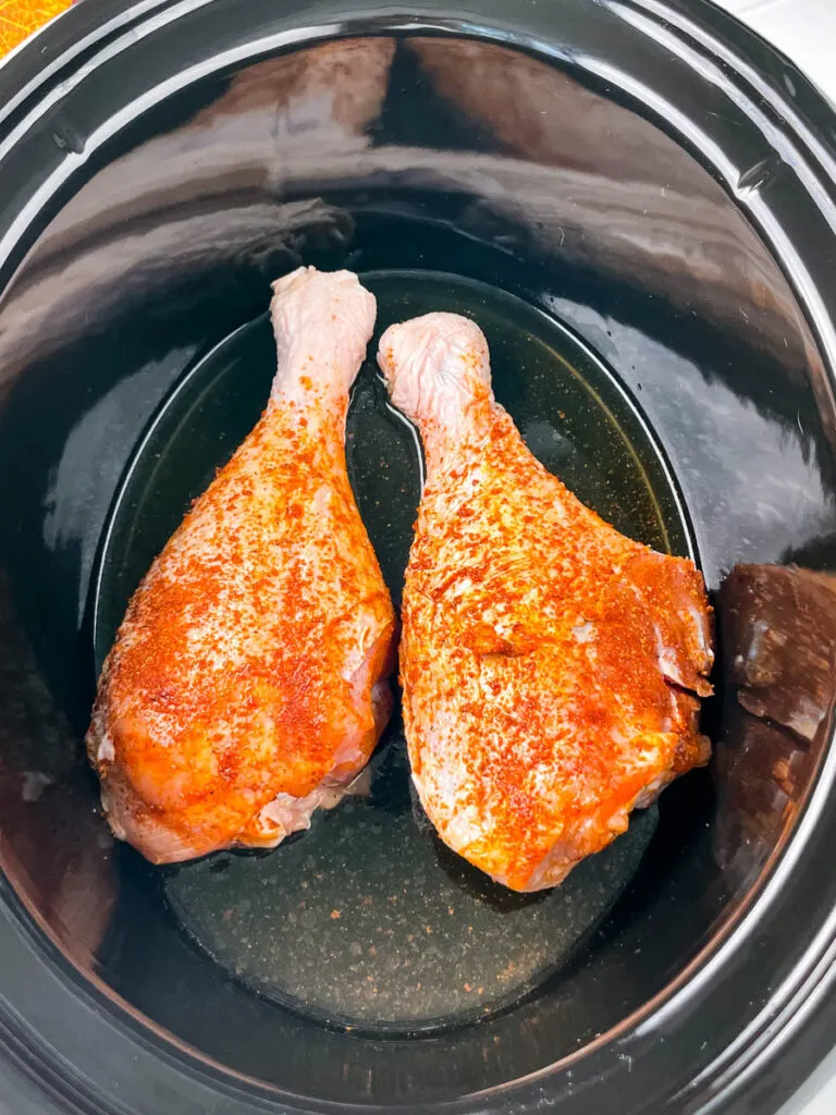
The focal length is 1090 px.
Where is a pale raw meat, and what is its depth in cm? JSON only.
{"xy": [257, 620], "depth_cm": 30.9}
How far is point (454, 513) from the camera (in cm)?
33.1
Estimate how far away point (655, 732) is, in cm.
29.7
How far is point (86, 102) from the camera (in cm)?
30.8
